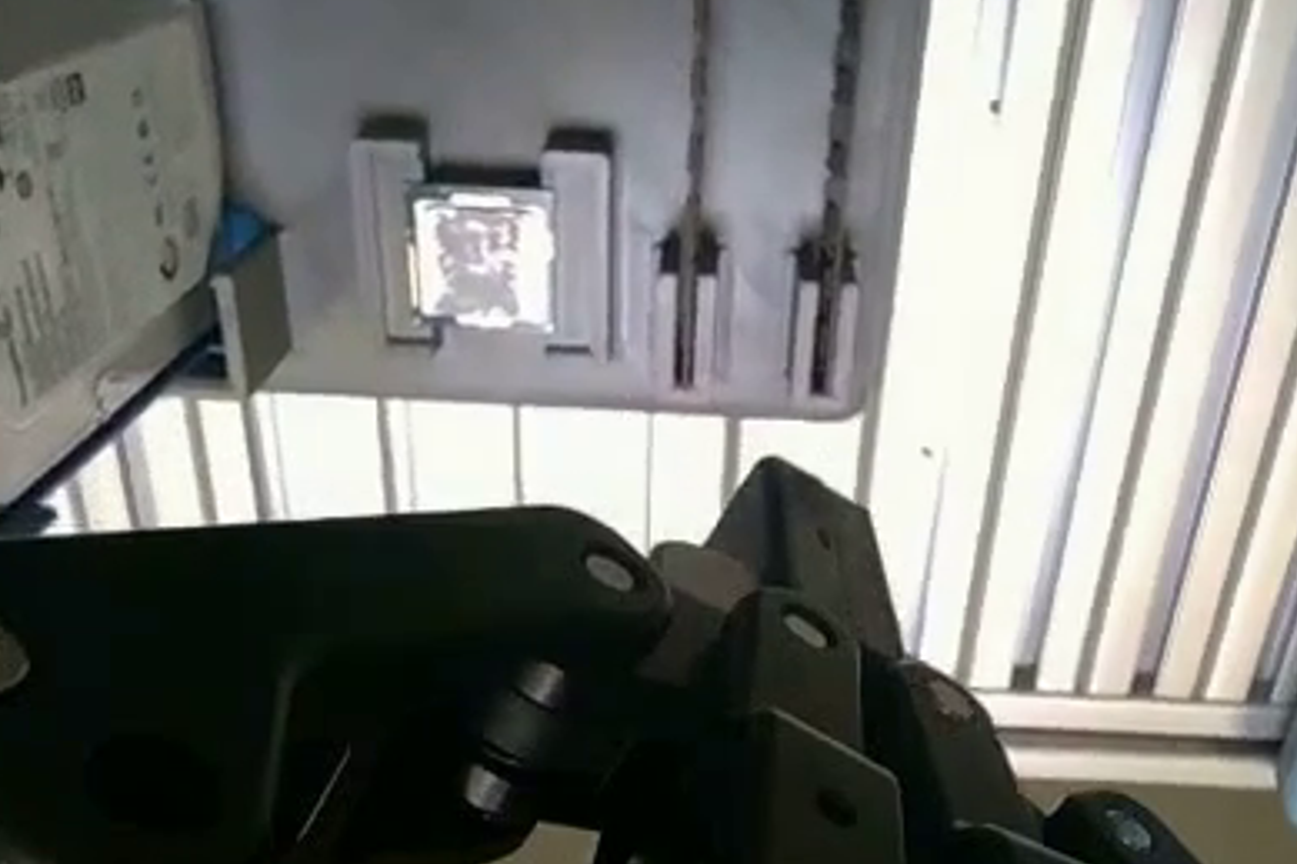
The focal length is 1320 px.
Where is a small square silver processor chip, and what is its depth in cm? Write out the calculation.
Position in the image: (478, 238)
Endpoints: (411, 258), (551, 258)
Size in the image = 551 - 411 = 140 px
Actual size ~ 3.6 cm
Depth = focal length * actual size / size in the image = 1320 * 3.6 / 140 = 33.9 cm
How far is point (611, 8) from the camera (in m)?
0.317
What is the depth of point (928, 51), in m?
0.330
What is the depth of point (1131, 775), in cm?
44.9
